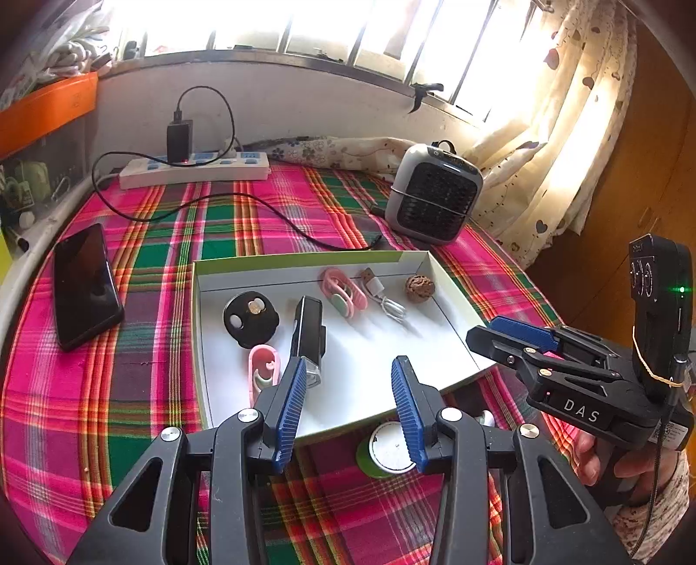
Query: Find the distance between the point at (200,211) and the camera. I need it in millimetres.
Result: The depth is 289 mm.
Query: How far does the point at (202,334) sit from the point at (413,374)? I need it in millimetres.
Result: Somewhere around 160 mm.
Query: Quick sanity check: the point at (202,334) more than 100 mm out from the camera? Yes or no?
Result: yes
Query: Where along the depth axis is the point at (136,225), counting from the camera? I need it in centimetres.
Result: Roughly 24.0 cm from the viewpoint.
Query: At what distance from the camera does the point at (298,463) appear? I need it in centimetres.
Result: It's 14.4 cm away.
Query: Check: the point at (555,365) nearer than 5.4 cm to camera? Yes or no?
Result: no
